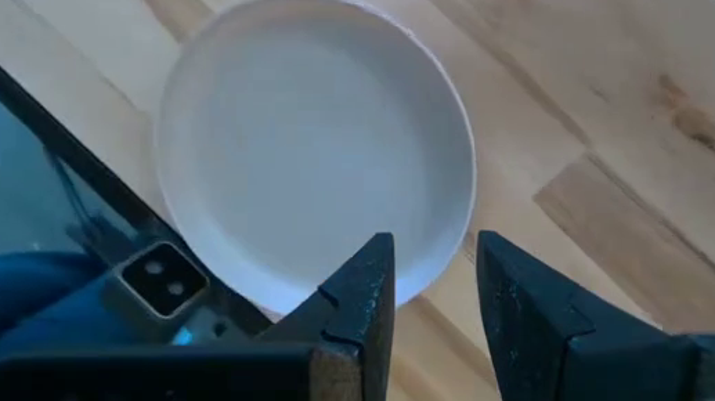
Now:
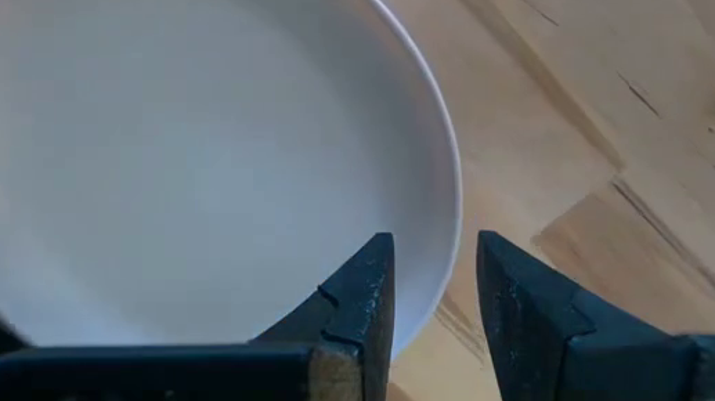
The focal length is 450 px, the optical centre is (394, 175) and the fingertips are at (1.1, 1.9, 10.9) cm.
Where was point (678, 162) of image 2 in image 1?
[632, 139]
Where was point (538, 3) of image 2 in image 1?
[522, 36]
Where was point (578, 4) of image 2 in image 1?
[549, 35]
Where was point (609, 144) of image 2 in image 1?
[579, 129]
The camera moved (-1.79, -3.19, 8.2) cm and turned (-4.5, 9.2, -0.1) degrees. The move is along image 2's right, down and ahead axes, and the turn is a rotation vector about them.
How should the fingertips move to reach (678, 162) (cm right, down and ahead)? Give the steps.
Same point in image 1: (632, 139)
Lens distortion: small
Corrected for the turn = (632, 139) rotated by (4.5, -9.2, 0.1) degrees = (548, 107)
Parallax in x = 548 - 678 = -130 px
Pixels from centre = 548 - 394 = 154 px
Depth = (focal length * move right - pixels from centre * move ahead) / parallax = (450 * (-1.79) - 154 * 8.2) / (-130) = (-805.5 - 1262.8) / (-130) = -2068.3 / (-130) = 15.9 cm
Right of the camera = (x - centre x) * depth / focal length = (678 - 394) * 15.9 / 450 = 10.0 cm
Down from the camera = (y - centre y) * depth / focal length = (162 - 175) * 15.9 / 450 = -0.5 cm
Offset = (right, down, depth) - fingertips = (10.0, -0.5, 15.9) - (1.1, 1.9, 10.9) = (8.9, -2.4, 5.0) cm
Is that point where the fingertips would close? no
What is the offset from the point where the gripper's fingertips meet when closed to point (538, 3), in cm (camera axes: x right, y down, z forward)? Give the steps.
Same point in image 1: (522, 36)
Lens distortion: small
Corrected for the turn = (522, 36) rotated by (4.5, -9.2, 0.1) degrees = (449, 2)
Parallax in x = 449 - 538 = -89 px
Pixels from centre = 449 - 394 = 55 px
Depth = (focal length * move right - pixels from centre * move ahead) / parallax = (450 * (-1.79) - 55 * 8.2) / (-89) = (-805.5 - 451) / (-89) = -1256.5 / (-89) = 14.1 cm
Right of the camera = (x - centre x) * depth / focal length = (538 - 394) * 14.1 / 450 = 4.5 cm
Down from the camera = (y - centre y) * depth / focal length = (3 - 175) * 14.1 / 450 = -5.4 cm
Offset = (right, down, depth) - fingertips = (4.5, -5.4, 14.1) - (1.1, 1.9, 10.9) = (3.4, -7.3, 3.2) cm
Is that point where the fingertips would close? no
